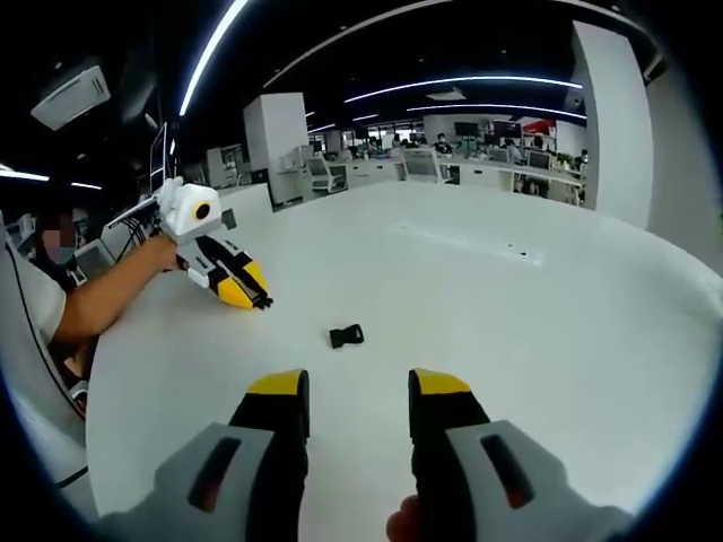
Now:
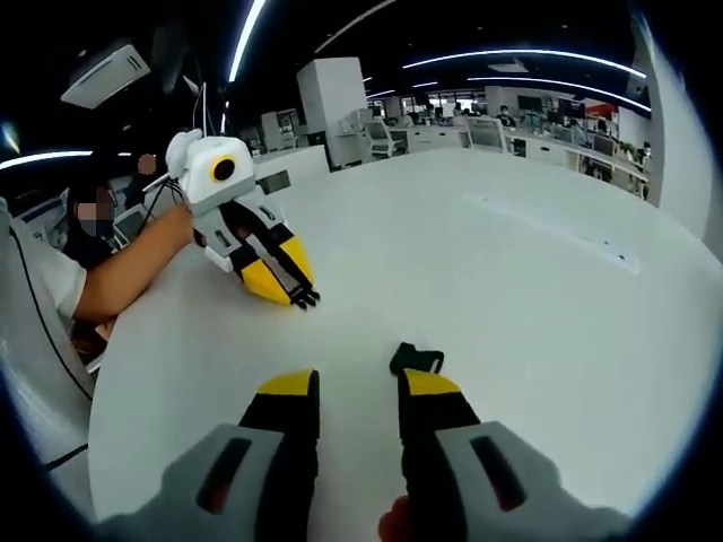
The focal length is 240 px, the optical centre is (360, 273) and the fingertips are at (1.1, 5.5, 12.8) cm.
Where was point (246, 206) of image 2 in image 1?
[215, 239]
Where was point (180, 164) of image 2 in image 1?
[169, 204]
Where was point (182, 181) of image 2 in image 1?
[169, 217]
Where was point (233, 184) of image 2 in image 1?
[208, 222]
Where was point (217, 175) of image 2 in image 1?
[198, 215]
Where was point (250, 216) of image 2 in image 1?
[218, 246]
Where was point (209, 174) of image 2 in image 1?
[192, 214]
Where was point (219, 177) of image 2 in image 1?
[199, 217]
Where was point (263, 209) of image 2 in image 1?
[228, 241]
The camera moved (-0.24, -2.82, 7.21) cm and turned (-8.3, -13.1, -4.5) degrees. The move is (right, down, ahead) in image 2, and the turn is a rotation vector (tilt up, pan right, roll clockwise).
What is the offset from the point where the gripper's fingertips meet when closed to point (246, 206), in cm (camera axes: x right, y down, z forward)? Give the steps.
Match in image 1: (215, 239)
Lens distortion: too large to triangulate
Depth ≈ 22.6 cm
Right of the camera ≈ -12.1 cm
Down from the camera ≈ -7.1 cm
Offset = (right, down, depth) - fingertips = (-12.1, -7.1, 22.6) - (1.1, 5.5, 12.8) = (-13.2, -12.6, 9.8) cm
Between the fingers? no
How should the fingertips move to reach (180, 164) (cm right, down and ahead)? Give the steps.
Match in image 1: (169, 204)
Lens distortion: too large to triangulate
Depth ≈ 16.9 cm
Right of the camera ≈ -18.0 cm
Down from the camera ≈ -10.8 cm
Offset = (right, down, depth) - fingertips = (-18.0, -10.8, 16.9) - (1.1, 5.5, 12.8) = (-19.1, -16.3, 4.1) cm
Between the fingers? no
